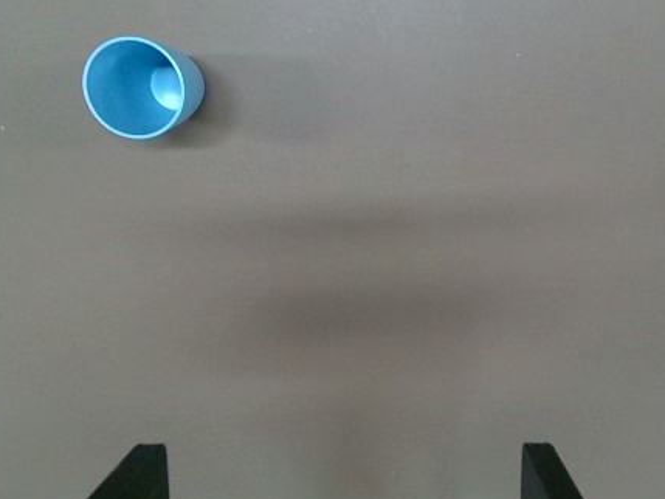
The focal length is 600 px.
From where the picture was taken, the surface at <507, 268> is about 24.0 inches away.
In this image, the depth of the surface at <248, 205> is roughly 24.0 inches.
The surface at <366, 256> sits 24.3 inches from the camera.
